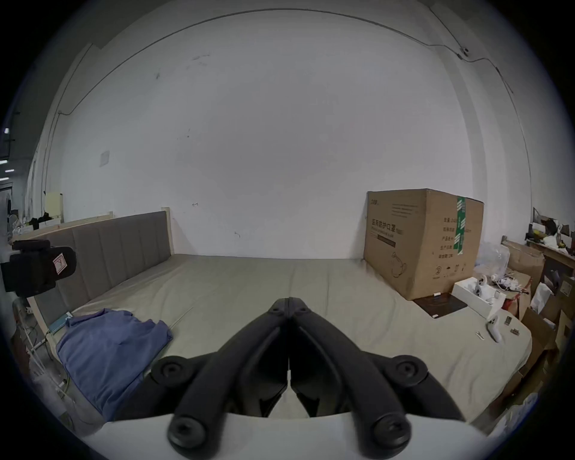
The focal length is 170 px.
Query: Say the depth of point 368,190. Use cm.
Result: 111.0 centimetres
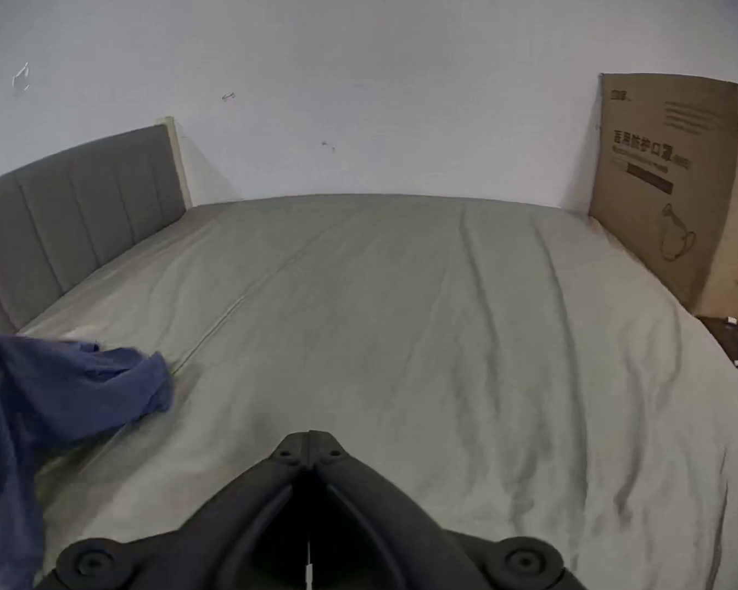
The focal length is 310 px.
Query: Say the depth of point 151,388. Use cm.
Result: 27.8 centimetres
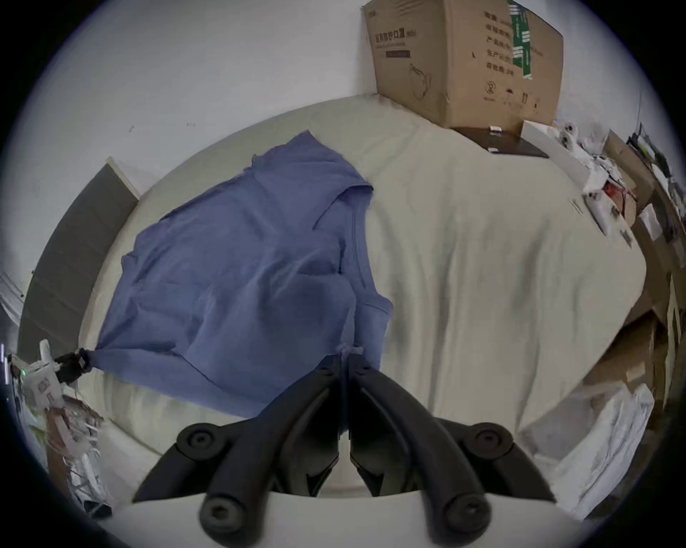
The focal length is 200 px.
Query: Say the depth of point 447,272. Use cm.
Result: 20.1 centimetres
